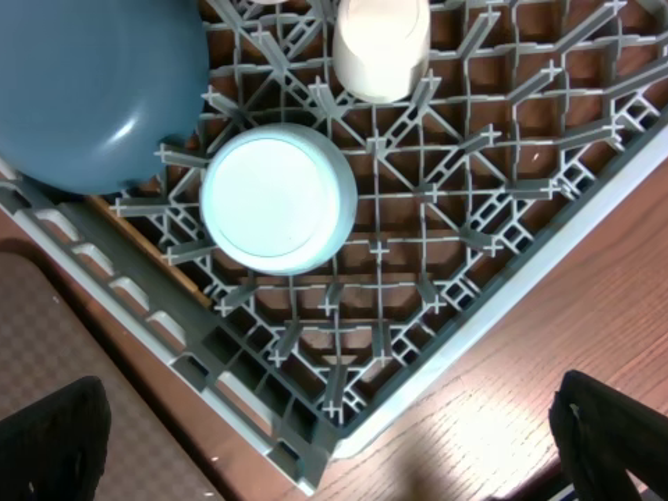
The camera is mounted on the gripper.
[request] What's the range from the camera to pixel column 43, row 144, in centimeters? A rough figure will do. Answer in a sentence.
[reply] Seen from the camera, pixel column 43, row 144 lies at a depth of 32 centimeters.
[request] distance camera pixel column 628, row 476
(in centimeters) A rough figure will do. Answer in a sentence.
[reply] Seen from the camera, pixel column 628, row 476 lies at a depth of 8 centimeters.
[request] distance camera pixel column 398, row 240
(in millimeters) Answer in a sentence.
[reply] Seen from the camera, pixel column 398, row 240 lies at a depth of 387 millimeters.
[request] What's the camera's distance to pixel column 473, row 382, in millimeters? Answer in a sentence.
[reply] The distance between the lens and pixel column 473, row 382 is 411 millimeters.
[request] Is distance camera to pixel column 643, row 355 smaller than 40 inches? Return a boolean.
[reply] True
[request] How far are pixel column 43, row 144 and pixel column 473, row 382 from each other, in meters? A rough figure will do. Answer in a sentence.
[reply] Pixel column 43, row 144 and pixel column 473, row 382 are 0.40 meters apart.
